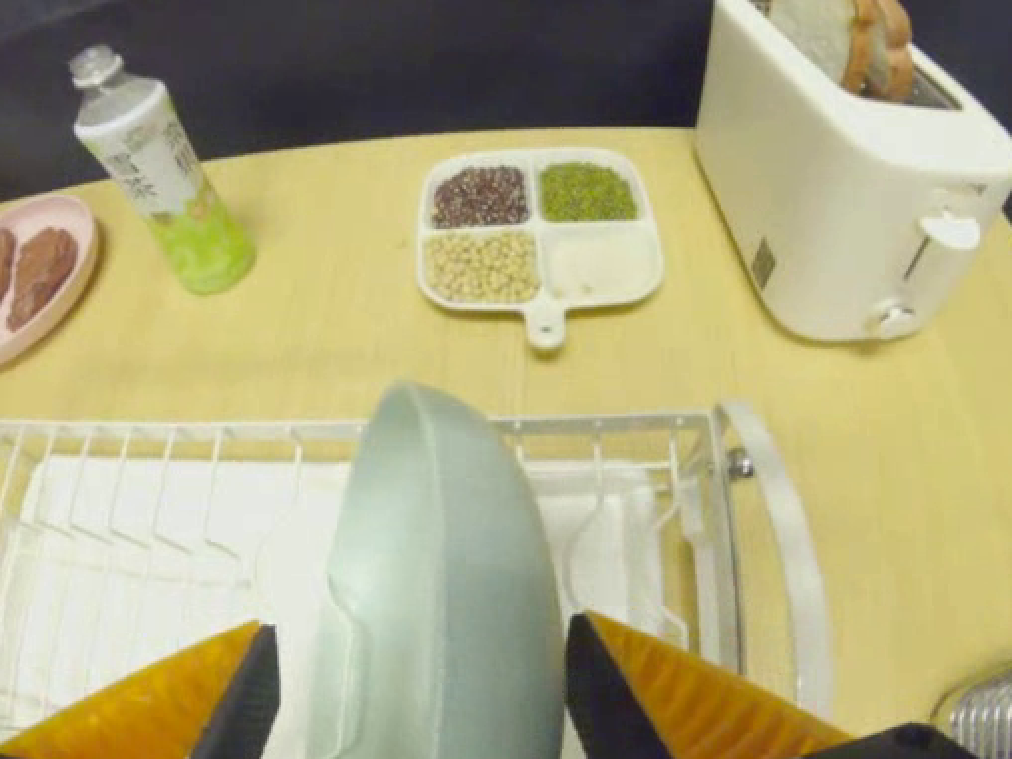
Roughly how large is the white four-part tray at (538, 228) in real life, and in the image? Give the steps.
Actual span: about 17.3 cm
Edges: (417, 249), (660, 249)
Span in the image = 660 - 417 = 243 px
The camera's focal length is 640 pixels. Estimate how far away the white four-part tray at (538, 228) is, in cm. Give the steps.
Distance = focal length * actual span / span in the image = 640 * 17.3 / 243 = 45.6 cm
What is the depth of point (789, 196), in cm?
30.9
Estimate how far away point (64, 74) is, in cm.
50.6
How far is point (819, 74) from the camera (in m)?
0.258
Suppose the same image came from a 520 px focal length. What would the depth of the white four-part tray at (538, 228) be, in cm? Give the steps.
Distance = focal length * actual span / span in the image = 520 * 17.3 / 243 = 37.0 cm
